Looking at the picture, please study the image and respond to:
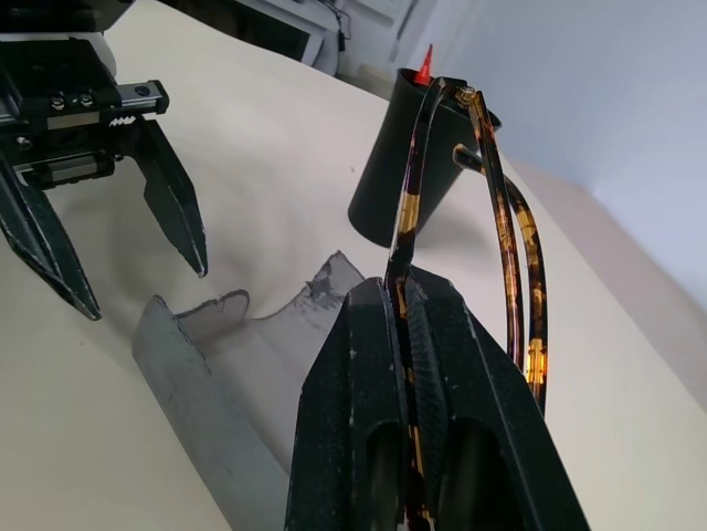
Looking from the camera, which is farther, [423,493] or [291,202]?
[291,202]

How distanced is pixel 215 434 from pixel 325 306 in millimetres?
116

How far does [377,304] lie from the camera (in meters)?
0.077

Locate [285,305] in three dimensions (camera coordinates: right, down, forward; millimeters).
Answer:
(-36, 23, 250)

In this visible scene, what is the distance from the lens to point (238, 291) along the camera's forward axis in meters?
0.234

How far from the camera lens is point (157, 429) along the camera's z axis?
0.560ft

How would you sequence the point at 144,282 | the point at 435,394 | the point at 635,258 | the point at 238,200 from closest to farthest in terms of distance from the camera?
1. the point at 435,394
2. the point at 144,282
3. the point at 238,200
4. the point at 635,258

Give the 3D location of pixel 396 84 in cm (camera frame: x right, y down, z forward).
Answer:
(3.2, -12.3, 29.7)

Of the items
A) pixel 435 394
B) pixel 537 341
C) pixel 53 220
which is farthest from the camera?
pixel 53 220

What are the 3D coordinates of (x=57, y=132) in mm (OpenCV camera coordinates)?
(-113, -51, 167)

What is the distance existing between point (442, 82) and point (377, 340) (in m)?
0.070

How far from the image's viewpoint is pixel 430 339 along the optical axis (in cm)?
6.8

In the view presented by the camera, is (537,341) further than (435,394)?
Yes

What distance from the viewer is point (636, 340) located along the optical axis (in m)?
0.415

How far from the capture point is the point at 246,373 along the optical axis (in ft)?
0.667

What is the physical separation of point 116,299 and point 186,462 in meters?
0.089

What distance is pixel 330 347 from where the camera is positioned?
7.1 centimetres

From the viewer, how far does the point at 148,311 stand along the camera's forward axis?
6.76 inches

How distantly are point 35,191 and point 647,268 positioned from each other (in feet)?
2.299

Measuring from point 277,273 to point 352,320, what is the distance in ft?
0.659

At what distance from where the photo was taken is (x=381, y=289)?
0.274ft

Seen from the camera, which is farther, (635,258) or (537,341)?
(635,258)

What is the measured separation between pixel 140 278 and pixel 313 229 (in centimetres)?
13.7
